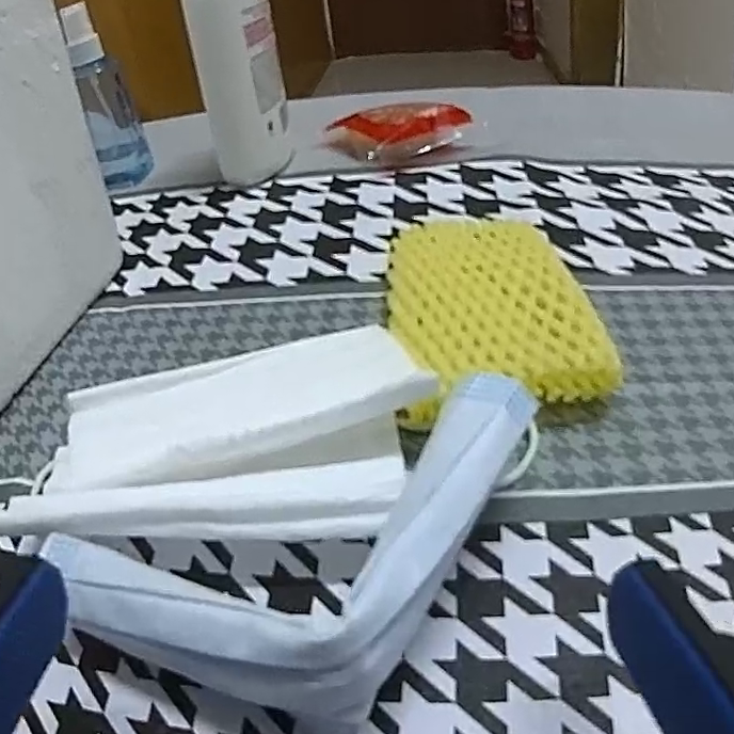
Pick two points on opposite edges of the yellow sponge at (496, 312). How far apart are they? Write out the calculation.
Physical span ≈ 7.0 cm
Endpoints: (390, 329), (588, 299)
Span in the image = √((588 - 390)² + (329 - 299)²) = 200 px
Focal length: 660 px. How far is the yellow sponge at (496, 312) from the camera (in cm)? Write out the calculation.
Depth = focal length × physical span / span in the image = 660 × 7.0 / 200 = 23.1 cm
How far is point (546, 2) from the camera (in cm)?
280.0
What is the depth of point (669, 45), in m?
1.349
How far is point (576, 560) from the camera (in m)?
0.159
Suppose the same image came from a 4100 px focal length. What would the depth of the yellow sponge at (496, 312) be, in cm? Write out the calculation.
Depth = focal length × physical span / span in the image = 4100 × 7.0 / 200 = 143.5 cm
